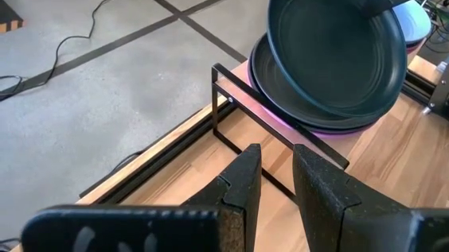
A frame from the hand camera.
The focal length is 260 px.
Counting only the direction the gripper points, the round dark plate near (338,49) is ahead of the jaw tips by 25.7 centimetres.
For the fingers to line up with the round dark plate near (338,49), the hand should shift 9.9 centimetres right.
